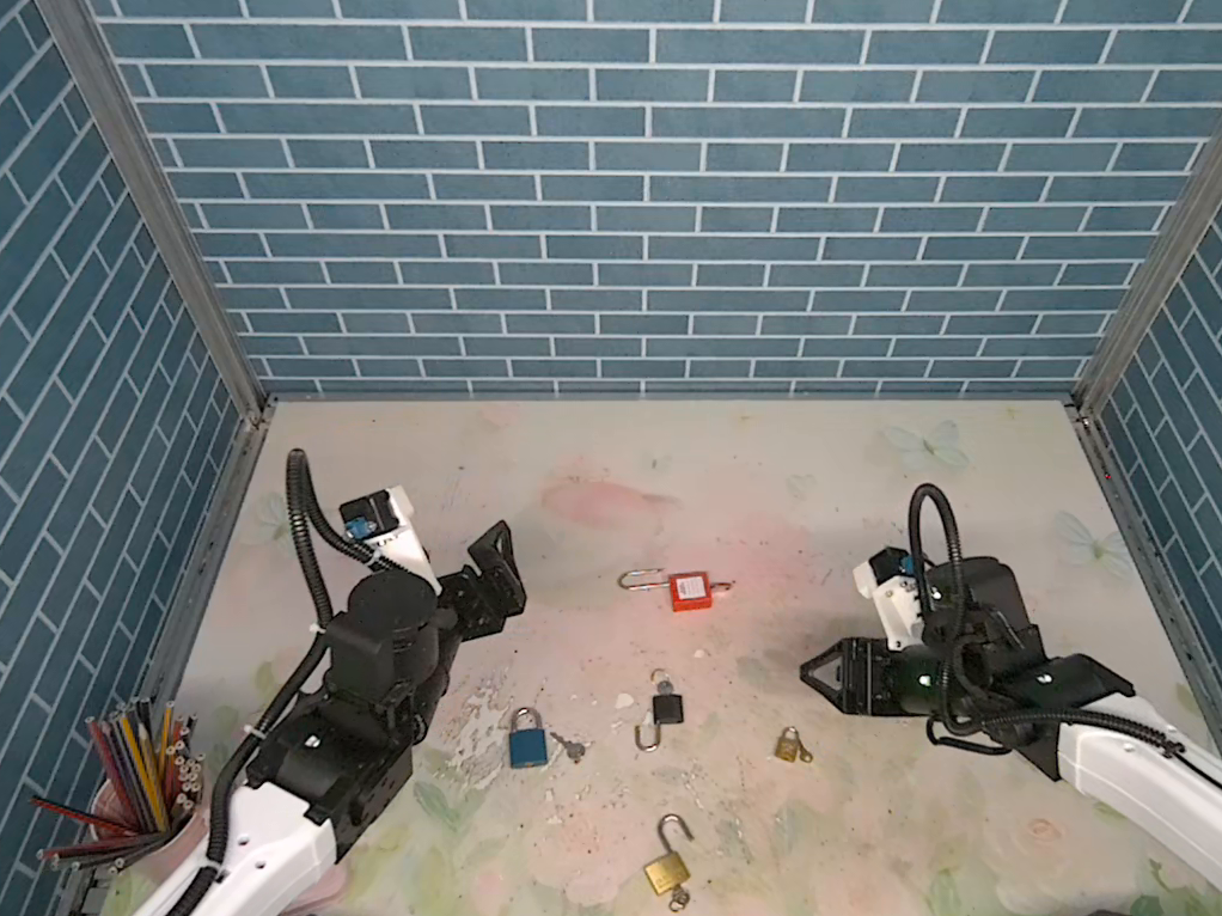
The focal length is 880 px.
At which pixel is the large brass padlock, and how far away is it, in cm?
(667, 874), 84.0 cm
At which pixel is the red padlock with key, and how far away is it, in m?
(689, 593), 1.014 m
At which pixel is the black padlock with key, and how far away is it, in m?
(667, 706), 0.943 m
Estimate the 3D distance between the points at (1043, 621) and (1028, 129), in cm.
55.4
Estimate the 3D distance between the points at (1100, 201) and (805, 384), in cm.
42.6
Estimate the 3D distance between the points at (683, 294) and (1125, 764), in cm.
76.4
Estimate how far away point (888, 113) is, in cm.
94.5
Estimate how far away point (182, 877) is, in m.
0.48
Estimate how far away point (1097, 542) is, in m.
1.09
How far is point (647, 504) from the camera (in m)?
1.12
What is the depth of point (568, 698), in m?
0.95
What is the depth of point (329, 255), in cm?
107.8
